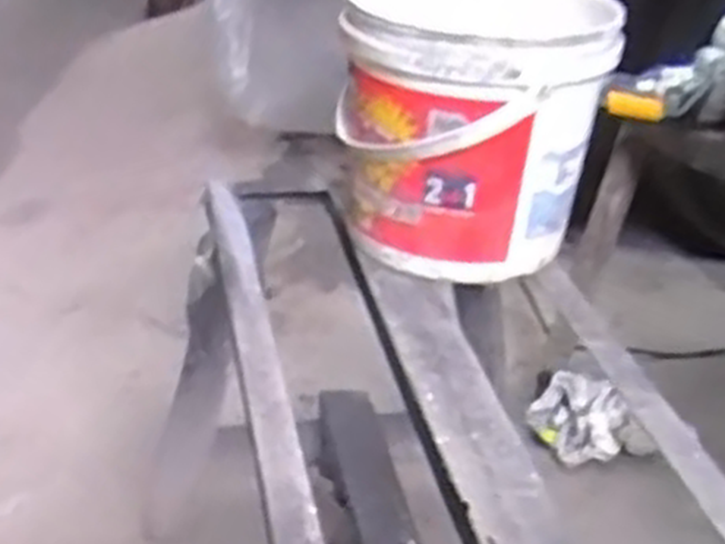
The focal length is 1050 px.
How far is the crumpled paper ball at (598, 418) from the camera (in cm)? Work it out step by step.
Edges: (525, 421), (639, 422)
Real size ≈ 13.5 cm
Size in the image = √((639 − 525)² + (422 − 421)²) = 114 px
Depth = focal length × real size / size in the image = 1050 × 13.5 / 114 = 124.3 cm
